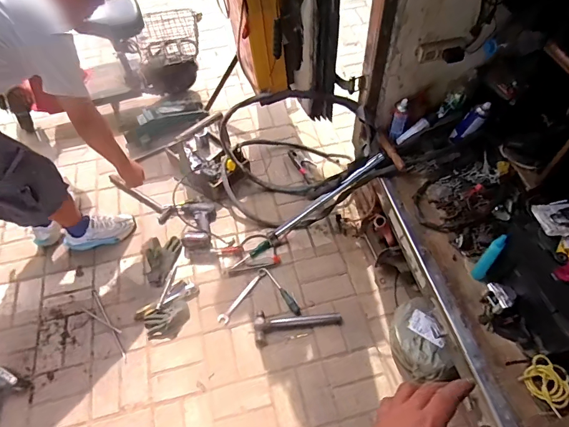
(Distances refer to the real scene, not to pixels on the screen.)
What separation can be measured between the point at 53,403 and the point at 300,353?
84.1cm

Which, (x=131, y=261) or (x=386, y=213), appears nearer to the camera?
(x=386, y=213)

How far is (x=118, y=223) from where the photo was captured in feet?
5.330

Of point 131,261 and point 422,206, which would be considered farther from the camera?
point 131,261

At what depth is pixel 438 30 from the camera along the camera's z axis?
1.233 metres

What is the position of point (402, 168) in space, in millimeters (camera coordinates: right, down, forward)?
(414, -159, 1389)

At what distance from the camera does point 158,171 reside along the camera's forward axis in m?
1.842

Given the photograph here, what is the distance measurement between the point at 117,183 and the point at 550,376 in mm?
1733

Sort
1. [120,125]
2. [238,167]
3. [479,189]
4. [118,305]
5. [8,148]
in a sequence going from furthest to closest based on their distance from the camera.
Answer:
[120,125], [238,167], [118,305], [479,189], [8,148]

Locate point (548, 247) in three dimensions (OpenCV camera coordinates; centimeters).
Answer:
(64.4, 8.3, 96.4)

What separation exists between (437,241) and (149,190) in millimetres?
1245

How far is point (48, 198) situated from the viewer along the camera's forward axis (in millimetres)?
1290

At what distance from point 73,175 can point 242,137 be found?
2.676 ft

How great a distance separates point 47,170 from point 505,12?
1.485 meters

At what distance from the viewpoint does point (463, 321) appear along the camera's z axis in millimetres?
1118

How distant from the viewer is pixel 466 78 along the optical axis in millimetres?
1375

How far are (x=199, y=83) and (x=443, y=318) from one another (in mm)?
1819

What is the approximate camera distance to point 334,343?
1402mm

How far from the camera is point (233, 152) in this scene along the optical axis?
1762 millimetres

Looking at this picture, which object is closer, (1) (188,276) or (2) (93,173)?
(1) (188,276)

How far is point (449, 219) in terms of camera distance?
1.322 meters

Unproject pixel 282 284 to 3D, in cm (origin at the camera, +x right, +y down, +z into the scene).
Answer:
(-0.6, 27.5, 153.3)

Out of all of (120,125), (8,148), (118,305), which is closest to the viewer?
(8,148)
